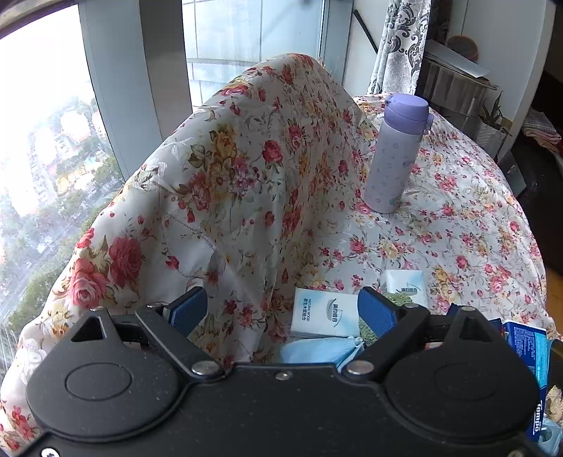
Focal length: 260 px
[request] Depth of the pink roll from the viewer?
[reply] No pink roll in view.
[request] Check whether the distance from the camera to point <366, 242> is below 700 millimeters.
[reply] Yep.
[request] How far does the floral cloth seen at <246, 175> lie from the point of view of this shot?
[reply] Approximately 205 millimeters.
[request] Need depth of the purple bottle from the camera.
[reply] Approximately 316 millimeters.
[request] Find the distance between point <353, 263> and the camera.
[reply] Approximately 332 millimeters.
